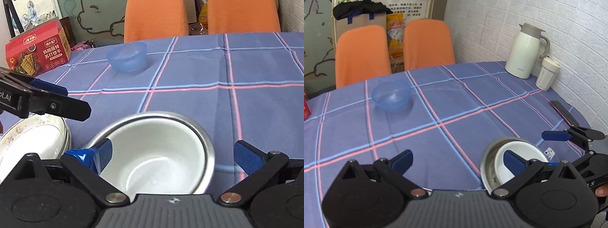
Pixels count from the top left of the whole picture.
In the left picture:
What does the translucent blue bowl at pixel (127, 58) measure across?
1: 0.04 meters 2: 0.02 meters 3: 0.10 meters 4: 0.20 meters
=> 3
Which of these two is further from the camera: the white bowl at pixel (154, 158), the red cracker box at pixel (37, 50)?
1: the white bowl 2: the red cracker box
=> 2
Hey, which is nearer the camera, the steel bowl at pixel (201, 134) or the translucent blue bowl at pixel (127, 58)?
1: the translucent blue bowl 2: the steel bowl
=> 2
